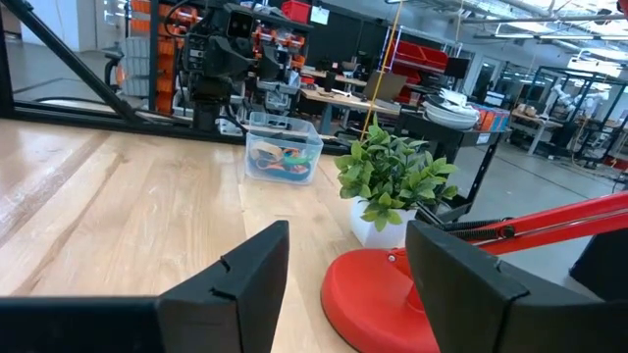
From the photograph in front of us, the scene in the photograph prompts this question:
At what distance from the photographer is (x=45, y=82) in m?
2.75

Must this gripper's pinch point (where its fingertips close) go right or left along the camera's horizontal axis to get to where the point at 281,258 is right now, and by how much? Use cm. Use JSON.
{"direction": "left", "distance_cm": 2.1}

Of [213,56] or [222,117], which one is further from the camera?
[222,117]

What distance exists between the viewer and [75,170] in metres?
0.46

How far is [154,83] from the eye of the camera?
89.04 inches

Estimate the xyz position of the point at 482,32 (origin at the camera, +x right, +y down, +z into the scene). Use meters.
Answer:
(2.616, -2.299, 4.964)

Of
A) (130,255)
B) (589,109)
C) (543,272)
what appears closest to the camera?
(130,255)

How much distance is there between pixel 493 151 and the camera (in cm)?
228.0

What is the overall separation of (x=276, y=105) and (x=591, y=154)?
544.2 centimetres

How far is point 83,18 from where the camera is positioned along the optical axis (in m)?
4.21

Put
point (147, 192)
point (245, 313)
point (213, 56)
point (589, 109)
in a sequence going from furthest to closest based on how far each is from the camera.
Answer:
point (589, 109), point (213, 56), point (147, 192), point (245, 313)

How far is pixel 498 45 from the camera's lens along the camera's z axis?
4976 mm

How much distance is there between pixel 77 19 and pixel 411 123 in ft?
15.37

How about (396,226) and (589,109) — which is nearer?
(396,226)

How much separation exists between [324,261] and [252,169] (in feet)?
0.82

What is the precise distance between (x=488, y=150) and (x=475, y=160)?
98.5 cm

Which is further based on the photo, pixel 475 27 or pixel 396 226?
pixel 475 27

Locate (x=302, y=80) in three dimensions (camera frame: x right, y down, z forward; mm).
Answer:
(-106, -763, 2480)

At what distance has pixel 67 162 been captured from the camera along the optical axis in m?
0.48

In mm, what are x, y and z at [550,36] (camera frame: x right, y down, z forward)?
(3602, -2179, 4825)

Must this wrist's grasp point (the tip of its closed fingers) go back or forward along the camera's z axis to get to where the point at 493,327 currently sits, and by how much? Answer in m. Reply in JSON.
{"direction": "back", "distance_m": 0.047}

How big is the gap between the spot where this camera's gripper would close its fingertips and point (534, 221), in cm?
20.2

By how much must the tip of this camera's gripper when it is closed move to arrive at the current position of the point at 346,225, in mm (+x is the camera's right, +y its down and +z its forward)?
(36, 52, 372)

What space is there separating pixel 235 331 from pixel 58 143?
63.7 centimetres

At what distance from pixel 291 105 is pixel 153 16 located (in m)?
1.09

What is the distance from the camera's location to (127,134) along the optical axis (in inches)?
24.92

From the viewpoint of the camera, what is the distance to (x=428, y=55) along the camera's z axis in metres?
4.42
